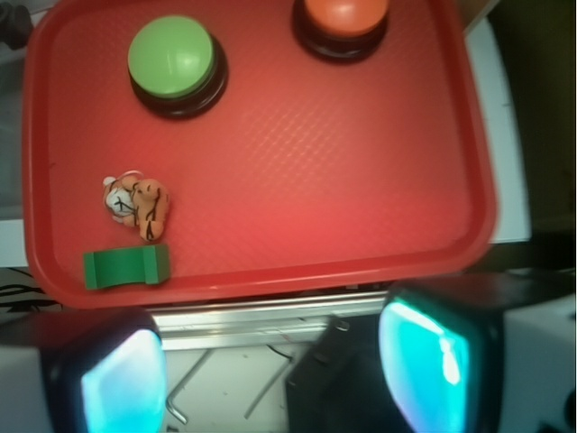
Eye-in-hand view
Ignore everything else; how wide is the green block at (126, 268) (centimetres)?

3.0 centimetres.

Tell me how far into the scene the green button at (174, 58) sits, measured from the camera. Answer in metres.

0.238 metres.

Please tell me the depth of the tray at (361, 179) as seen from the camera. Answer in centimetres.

26.2 centimetres.

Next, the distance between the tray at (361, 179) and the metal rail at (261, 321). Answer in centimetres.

14.9 centimetres.

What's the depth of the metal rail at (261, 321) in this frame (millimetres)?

250 millimetres.

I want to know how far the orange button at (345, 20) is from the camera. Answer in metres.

0.242 metres.

